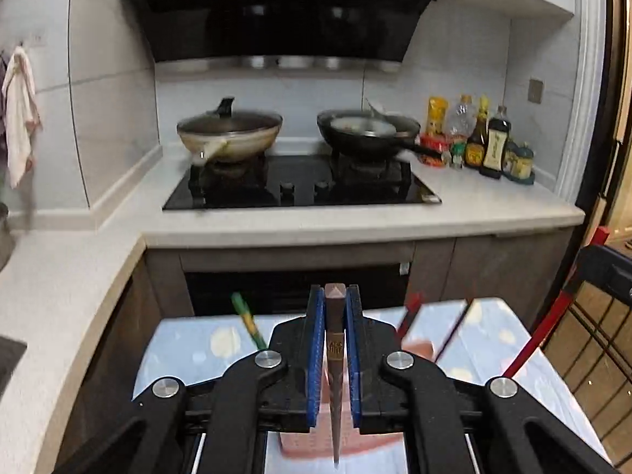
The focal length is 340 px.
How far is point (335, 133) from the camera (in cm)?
94.7
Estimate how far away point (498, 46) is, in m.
1.213
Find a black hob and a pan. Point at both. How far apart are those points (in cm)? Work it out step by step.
Black hob: at (262, 181), depth ~ 97.3 cm
Pan: at (349, 134), depth ~ 91.9 cm
Offset in the image plane ~ 28.5 cm
Depth offset = 97.3 - 91.9 = 5.4 cm
Distance = sqrt(offset in the image plane**2 + depth offset**2) = sqrt(28.5**2 + 5.4**2) = 29.0 cm
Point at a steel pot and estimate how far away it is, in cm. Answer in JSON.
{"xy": [223, 134], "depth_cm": 83.4}
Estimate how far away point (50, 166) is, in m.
0.584
